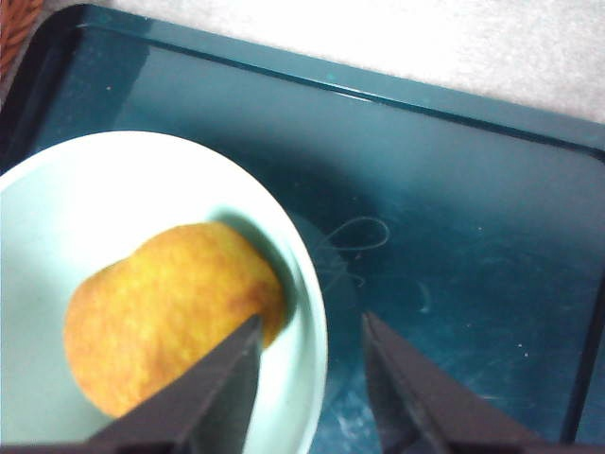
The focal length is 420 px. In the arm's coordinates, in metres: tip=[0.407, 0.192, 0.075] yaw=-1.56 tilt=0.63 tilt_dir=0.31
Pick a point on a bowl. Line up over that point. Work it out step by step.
Bowl: at (95, 194)
Going straight down, the gripper lands at: (313, 328)
Gap right in the picture ≈ -0.070 m
Gap up in the picture ≈ 0.042 m
Picture right, in the arm's axes = (cos(yaw), sin(yaw)) = (cos(-1.56), sin(-1.56)) = (0.011, -1.000)
Picture up, in the arm's axes = (-sin(yaw), cos(yaw)) = (1.000, 0.011)
Move = gap right · picture right + gap up · picture up = -0.070 · (0.011, -1.000) + 0.042 · (1.000, 0.011) = (0.041, 0.070) m
Target = tip + move = (0.407, 0.192) + (0.041, 0.070) = (0.448, 0.262) m
Distance to move = √(0.041² + 0.070²) = 0.081 m
Already lined up (within 0.02 m)? 0.081 ≥ 0.02, so no
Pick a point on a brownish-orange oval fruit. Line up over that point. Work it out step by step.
Brownish-orange oval fruit: at (154, 311)
Going straight down, the gripper lands at: (313, 328)
Gap right in the picture ≈ -0.040 m
Gap up in the picture ≈ 0.004 m
Picture right, in the arm's axes = (cos(yaw), sin(yaw)) = (cos(-1.56), sin(-1.56)) = (0.011, -1.000)
Picture up, in the arm's axes = (-sin(yaw), cos(yaw)) = (1.000, 0.011)
Move = gap right · picture right + gap up · picture up = -0.040 · (0.011, -1.000) + 0.004 · (1.000, 0.011) = (0.004, 0.040) m
Target = tip + move = (0.407, 0.192) + (0.004, 0.040) = (0.411, 0.232) m
Distance to move = √(0.004² + 0.040²) = 0.040 m
Already lined up (within 0.02 m)? 0.040 ≥ 0.02, so no
